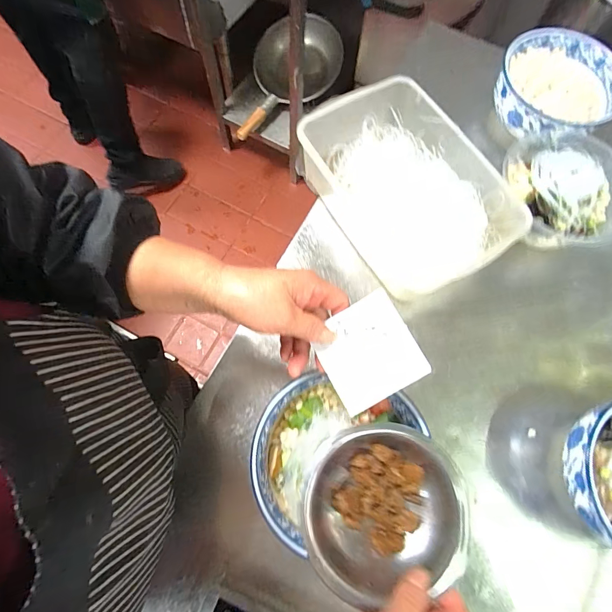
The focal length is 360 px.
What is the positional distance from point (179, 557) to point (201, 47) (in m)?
1.345

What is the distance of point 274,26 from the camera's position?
4.104 ft

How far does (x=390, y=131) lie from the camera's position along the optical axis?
540 millimetres

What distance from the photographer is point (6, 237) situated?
0.744 ft

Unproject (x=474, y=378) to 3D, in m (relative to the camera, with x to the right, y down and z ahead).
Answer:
(0.211, 0.091, 0.452)

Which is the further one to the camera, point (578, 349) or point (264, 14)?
point (264, 14)

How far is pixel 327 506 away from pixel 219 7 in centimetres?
135.5

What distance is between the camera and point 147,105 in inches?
58.01

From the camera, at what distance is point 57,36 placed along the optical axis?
1.025 meters

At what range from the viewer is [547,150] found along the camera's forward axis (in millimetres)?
490

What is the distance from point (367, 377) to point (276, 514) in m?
0.155

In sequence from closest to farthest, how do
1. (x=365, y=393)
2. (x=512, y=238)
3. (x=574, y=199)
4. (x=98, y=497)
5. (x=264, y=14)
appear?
(x=98, y=497) < (x=365, y=393) < (x=512, y=238) < (x=574, y=199) < (x=264, y=14)

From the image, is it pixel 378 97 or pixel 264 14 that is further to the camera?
pixel 264 14

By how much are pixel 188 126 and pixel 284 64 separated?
456mm

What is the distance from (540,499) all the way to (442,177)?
42.5 cm

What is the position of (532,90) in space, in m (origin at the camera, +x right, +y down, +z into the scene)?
(0.334, -0.318, 0.531)

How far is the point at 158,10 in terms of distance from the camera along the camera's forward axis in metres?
1.109

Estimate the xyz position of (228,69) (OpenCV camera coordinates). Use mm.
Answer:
(-270, -821, 1248)

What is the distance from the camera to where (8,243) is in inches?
9.05

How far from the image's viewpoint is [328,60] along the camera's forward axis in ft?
4.267

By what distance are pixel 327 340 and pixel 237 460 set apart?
0.680 ft

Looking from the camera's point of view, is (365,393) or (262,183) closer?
(365,393)

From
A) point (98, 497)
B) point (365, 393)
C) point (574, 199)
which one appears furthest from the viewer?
point (574, 199)
